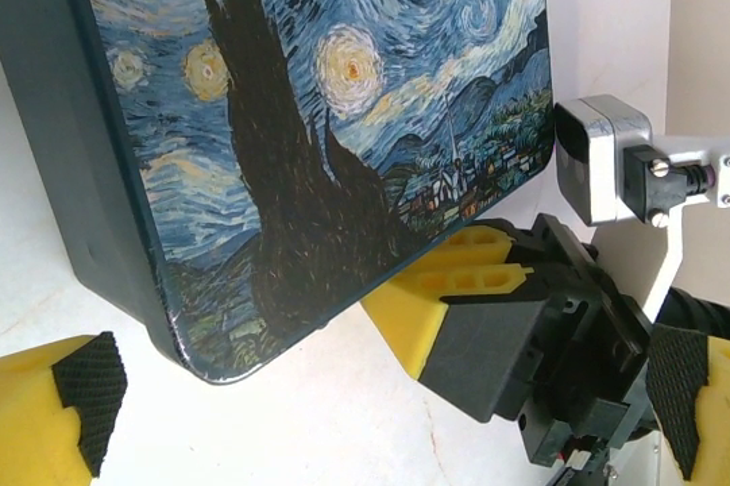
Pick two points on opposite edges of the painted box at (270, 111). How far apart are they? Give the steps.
Physical size ≈ 18.2 cm
Edge pixels: (20, 111), (549, 111)
Size in pixels = 549 - 20 = 529 px
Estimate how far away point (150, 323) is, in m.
0.11
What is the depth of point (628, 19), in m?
0.49
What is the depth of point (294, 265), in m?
0.13
